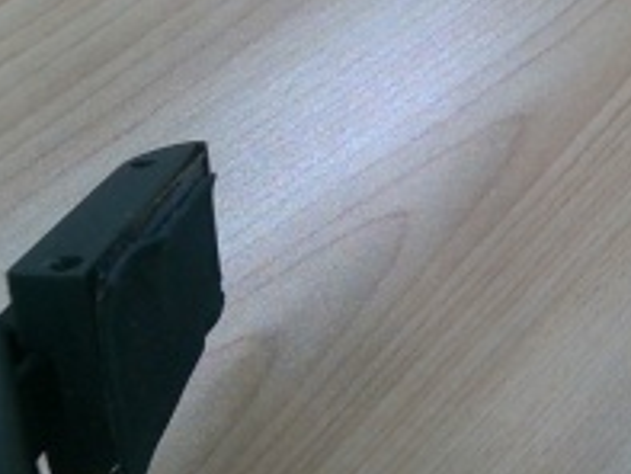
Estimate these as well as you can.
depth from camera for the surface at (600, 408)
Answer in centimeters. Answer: The depth is 14.5 cm.
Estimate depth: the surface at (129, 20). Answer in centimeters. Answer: That's 17.0 cm.
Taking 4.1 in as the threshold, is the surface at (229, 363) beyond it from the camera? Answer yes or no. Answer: Yes.
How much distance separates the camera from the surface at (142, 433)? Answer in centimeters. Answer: 8.9 cm from the camera.
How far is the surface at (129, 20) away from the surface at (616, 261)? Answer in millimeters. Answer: ~129 mm
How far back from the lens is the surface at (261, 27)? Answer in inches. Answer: About 6.8 in from the camera.
